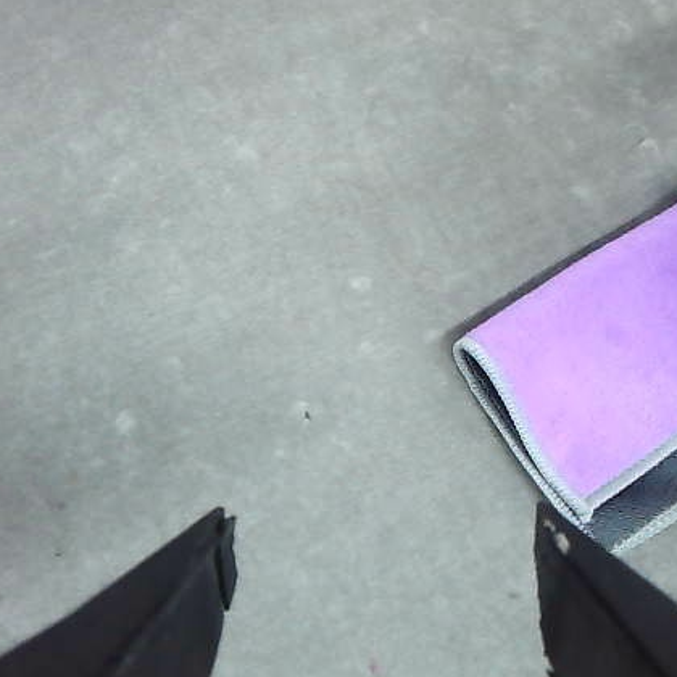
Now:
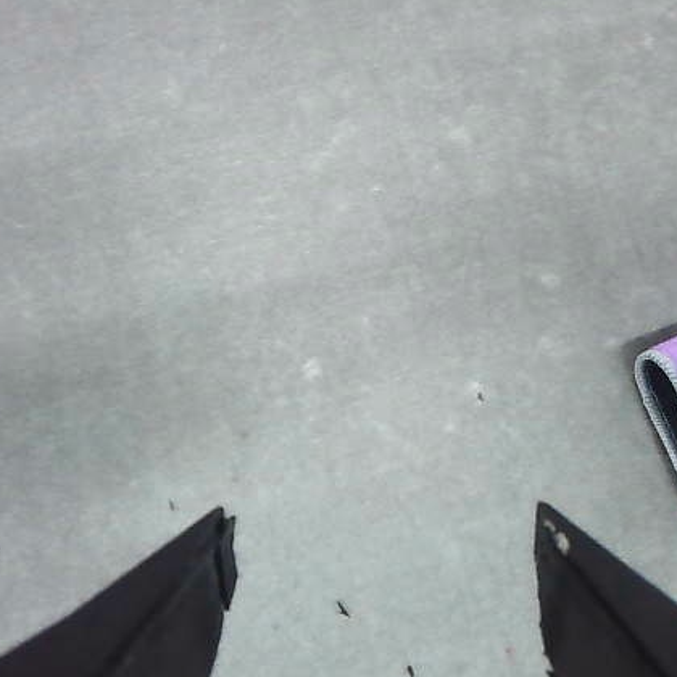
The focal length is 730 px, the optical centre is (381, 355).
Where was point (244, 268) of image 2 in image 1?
[36, 331]
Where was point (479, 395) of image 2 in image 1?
[306, 414]
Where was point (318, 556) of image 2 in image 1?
hidden
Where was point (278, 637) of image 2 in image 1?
out of view
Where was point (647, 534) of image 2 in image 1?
[494, 519]
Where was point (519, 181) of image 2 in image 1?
[315, 189]
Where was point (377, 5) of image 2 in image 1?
[140, 34]
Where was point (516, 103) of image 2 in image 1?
[299, 111]
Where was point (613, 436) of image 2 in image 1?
[447, 428]
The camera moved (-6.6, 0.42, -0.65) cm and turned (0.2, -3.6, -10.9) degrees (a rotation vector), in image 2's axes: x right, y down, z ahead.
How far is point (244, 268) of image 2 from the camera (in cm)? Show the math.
Match in image 1: (36, 331)
Lens distortion: small
With the camera's turn undone = (36, 331) rotated by (-0.2, 3.6, 10.9) degrees = (100, 275)
Parallax in x = 100 − 244 = -144 px
Pixels from centre = 100 − 381 = -281 px
Depth = (focal length × move right − pixels from centre × move ahead) / parallax = (730 × (-6.6) − (-281) × (-0.65)) / (-144) = (-4818 − 182.65) / (-144) = -5000.65 / (-144) = 34.7 cm
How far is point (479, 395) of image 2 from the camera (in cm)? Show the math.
Match in image 1: (306, 414)
Lens distortion: small
With the camera's turn undone = (306, 414) rotated by (-0.2, 3.6, 10.9) degrees = (342, 405)
Parallax in x = 342 − 479 = -137 px
Pixels from centre = 342 − 381 = -39 px
Depth = (focal length × move right − pixels from centre × move ahead) / parallax = (730 × (-6.6) − (-39) × (-0.65)) / (-137) = (-4818 − 25.35) / (-137) = -4843.35 / (-137) = 35.4 cm
